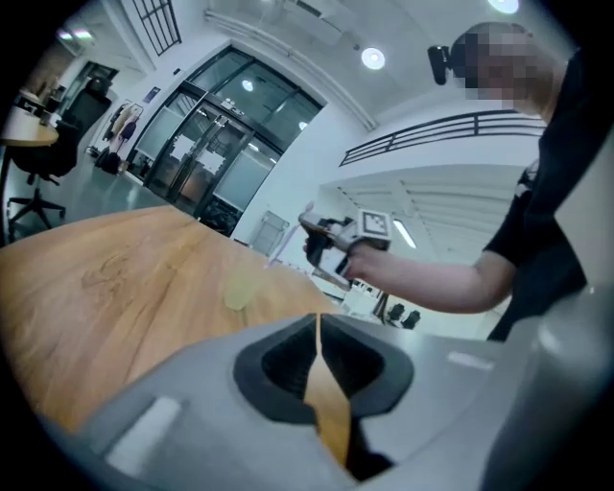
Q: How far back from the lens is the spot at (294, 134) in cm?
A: 286
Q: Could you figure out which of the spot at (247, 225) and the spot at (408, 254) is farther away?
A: spot at (408, 254)
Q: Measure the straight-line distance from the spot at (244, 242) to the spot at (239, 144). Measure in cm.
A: 206
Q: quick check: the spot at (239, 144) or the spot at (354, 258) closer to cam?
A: spot at (354, 258)
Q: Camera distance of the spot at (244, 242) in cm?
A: 279
